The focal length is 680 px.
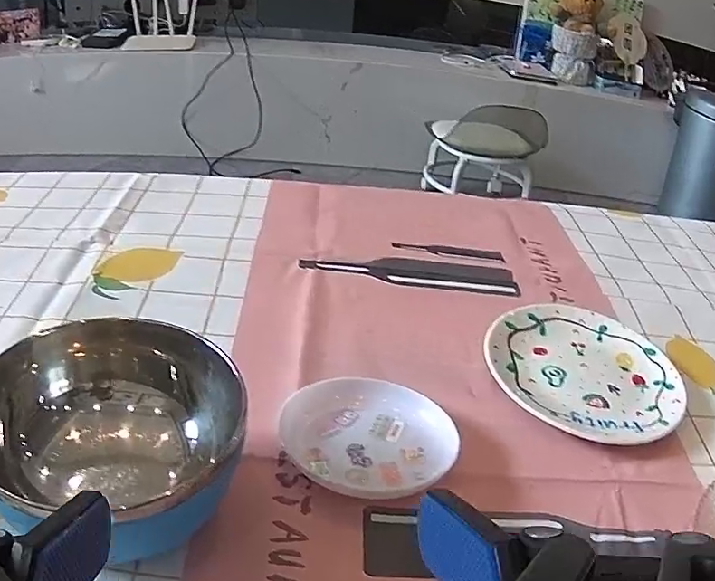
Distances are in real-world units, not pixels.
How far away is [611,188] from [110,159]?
146.1cm

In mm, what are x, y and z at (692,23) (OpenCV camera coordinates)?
(1133, -889, 1920)

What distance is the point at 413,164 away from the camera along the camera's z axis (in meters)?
1.885

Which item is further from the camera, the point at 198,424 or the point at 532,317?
the point at 532,317

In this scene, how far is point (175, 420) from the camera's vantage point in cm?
30.7

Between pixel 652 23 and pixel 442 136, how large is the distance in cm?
94.5

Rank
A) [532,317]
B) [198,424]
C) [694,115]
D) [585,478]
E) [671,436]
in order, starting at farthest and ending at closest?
[694,115] → [532,317] → [671,436] → [585,478] → [198,424]

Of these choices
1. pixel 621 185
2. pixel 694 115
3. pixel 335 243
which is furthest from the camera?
pixel 621 185

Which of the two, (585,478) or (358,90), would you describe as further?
(358,90)

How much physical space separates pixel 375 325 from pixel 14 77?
5.514 feet

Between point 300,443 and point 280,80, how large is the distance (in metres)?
1.556

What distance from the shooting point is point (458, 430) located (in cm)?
39.3

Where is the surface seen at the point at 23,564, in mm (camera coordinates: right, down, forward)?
(-50, 41, 87)

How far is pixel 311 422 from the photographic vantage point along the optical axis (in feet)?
1.215

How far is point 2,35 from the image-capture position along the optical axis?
1.851m

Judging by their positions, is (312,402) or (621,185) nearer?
(312,402)

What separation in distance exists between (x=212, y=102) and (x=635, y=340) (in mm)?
1528

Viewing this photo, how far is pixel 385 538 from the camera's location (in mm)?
318

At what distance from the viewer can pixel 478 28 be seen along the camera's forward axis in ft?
6.502

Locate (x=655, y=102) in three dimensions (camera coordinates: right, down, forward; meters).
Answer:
(0.908, -0.568, 1.843)

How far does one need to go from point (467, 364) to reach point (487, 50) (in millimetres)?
1786

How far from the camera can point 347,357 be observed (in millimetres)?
444

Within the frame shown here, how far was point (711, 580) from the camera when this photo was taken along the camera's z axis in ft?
0.277
